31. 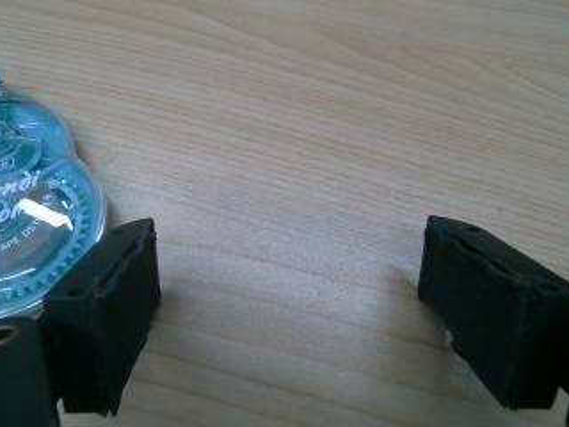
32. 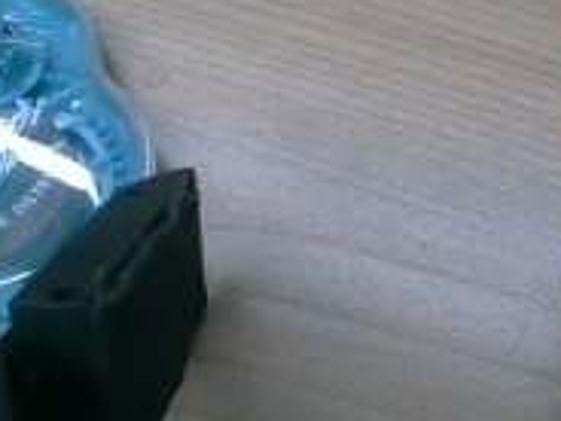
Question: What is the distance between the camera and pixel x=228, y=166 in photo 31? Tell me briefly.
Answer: Pixel x=228, y=166 in photo 31 sits about 12.7cm away.

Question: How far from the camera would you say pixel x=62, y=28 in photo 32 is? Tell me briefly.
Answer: 12.6cm from the camera.

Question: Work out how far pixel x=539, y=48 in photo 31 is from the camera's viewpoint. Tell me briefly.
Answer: About 16.6cm.

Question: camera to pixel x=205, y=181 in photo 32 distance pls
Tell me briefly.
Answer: Roughly 12.0cm.

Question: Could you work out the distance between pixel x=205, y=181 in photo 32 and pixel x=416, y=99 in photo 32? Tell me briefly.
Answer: Just about 4.2cm.

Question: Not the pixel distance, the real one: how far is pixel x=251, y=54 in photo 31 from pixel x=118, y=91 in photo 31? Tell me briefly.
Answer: Estimated: 5.4cm.

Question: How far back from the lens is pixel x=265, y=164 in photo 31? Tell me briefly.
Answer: That's 12.8cm.

